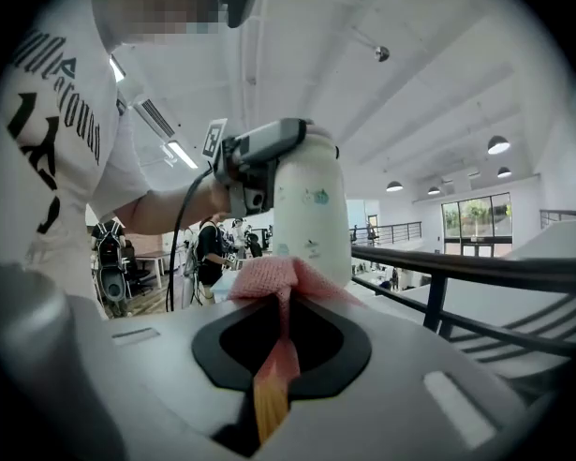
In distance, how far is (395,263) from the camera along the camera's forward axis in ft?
1.847

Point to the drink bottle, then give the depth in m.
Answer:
[311,215], 0.113 m

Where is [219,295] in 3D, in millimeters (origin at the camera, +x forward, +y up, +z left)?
(1003, -518, 539)

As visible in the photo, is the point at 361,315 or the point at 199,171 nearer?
the point at 361,315

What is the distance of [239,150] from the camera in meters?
0.153

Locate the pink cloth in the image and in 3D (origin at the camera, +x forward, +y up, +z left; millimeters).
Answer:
(279, 275), at (103, -33, 6)

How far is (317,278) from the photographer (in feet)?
0.343

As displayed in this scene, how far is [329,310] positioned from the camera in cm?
8.2

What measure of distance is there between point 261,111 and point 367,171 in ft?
14.492

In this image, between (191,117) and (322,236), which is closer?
(322,236)

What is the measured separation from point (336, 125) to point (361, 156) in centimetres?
185.5

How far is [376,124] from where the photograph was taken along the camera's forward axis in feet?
9.017

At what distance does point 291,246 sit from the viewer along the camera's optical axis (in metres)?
0.117

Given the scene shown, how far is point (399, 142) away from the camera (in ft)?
10.626

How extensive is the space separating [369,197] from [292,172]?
5.935 meters

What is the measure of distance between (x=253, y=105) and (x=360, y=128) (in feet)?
9.030

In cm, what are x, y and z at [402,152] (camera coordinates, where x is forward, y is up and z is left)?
(361.7, 262.0, -387.7)

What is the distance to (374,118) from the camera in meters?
2.565

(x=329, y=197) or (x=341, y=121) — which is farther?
(x=341, y=121)
